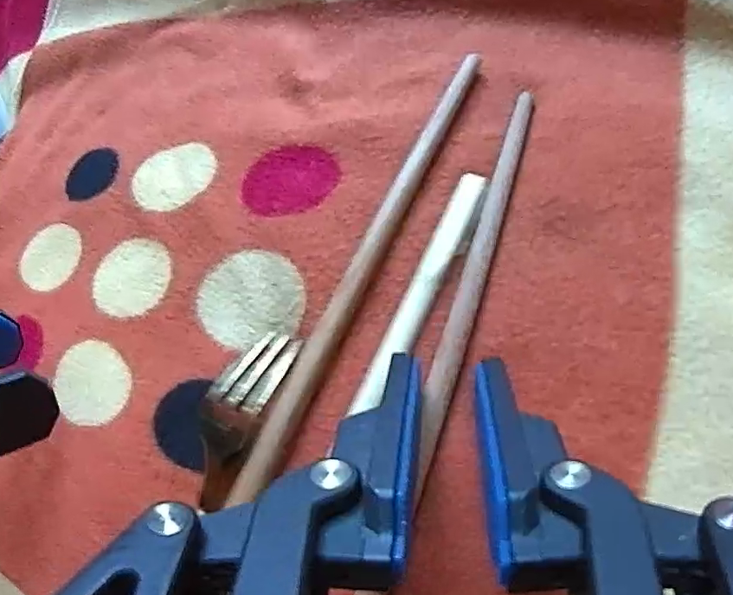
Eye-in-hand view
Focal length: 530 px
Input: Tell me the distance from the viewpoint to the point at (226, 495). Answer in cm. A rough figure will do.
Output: approximately 14cm
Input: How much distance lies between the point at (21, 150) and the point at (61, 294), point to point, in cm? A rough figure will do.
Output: approximately 11cm
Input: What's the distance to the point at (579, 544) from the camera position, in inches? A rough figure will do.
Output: approximately 3in
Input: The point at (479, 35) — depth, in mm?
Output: approximately 168mm
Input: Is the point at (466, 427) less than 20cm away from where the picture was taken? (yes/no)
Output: yes
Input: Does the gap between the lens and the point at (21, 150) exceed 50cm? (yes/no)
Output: no
